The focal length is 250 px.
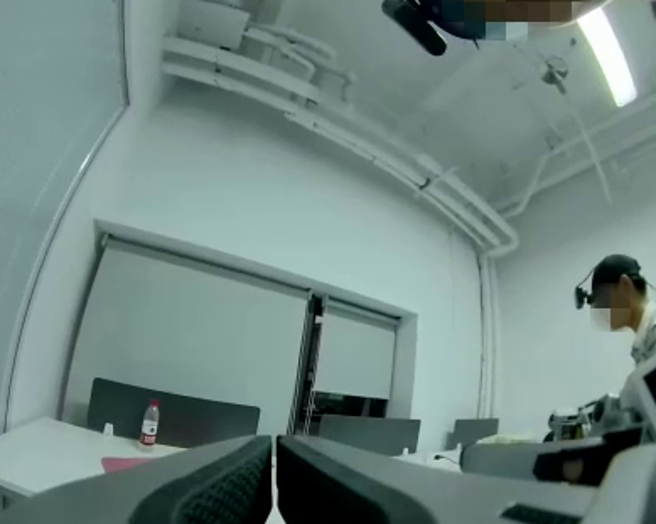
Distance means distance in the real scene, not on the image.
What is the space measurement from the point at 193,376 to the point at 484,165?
319.1 cm

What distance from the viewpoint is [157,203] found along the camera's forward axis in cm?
115.7

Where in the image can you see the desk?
(32, 454)

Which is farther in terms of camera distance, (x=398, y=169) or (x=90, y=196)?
(x=398, y=169)

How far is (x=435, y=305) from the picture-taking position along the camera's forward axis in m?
2.012

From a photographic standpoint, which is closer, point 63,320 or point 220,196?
point 63,320

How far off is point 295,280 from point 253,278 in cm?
25.4

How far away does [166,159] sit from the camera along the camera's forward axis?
127.2cm

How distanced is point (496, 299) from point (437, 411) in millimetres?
1419

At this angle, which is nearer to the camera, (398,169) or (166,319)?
(166,319)

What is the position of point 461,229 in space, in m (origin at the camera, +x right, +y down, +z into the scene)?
(1.361, -0.348, 2.585)

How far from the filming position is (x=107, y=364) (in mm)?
867

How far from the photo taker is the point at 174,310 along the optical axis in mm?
1145

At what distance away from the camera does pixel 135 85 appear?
97.3cm

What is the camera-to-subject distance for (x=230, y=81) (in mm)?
1351

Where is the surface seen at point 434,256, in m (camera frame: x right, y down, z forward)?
(0.915, -0.058, 2.208)

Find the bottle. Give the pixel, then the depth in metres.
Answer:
(147, 422), 0.696 metres

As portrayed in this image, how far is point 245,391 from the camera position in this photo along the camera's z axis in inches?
46.93

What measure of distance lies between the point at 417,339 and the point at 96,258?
2125mm
